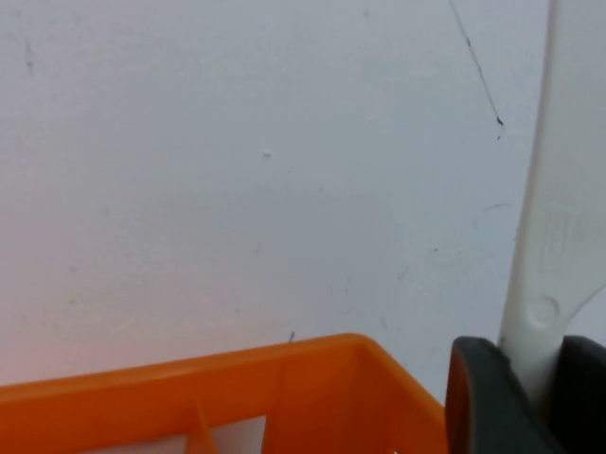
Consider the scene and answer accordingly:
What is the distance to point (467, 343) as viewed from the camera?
0.106m

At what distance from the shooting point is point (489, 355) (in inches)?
3.94

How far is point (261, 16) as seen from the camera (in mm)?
272

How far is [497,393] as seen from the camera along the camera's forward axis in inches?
3.42

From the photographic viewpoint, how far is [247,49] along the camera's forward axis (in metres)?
0.271

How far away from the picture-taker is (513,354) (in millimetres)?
122

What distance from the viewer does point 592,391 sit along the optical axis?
3.93 inches

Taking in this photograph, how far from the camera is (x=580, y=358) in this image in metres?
0.104
